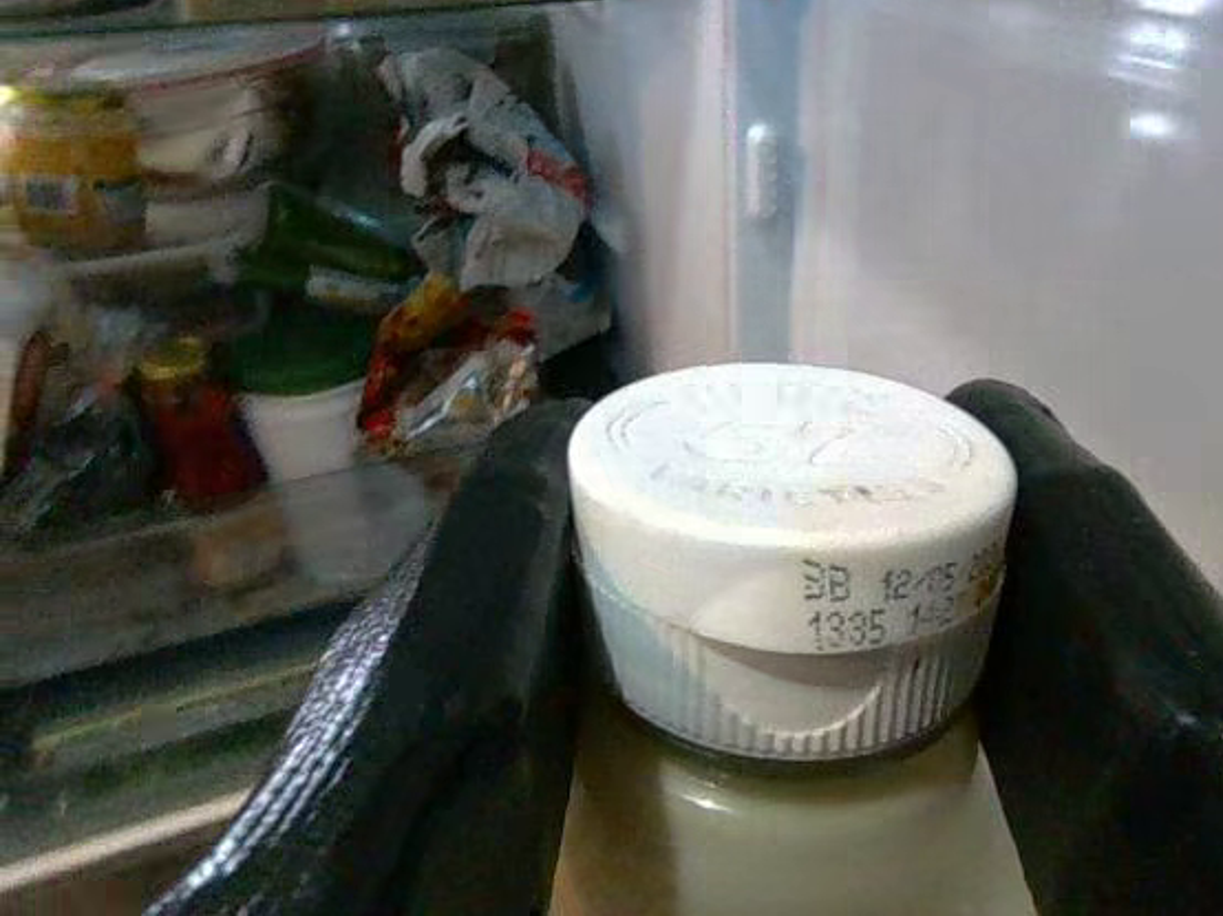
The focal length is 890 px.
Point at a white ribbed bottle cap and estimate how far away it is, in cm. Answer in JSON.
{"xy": [793, 548], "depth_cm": 5.8}
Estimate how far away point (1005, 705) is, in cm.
7.1
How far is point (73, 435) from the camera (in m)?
0.49
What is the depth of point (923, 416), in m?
0.08
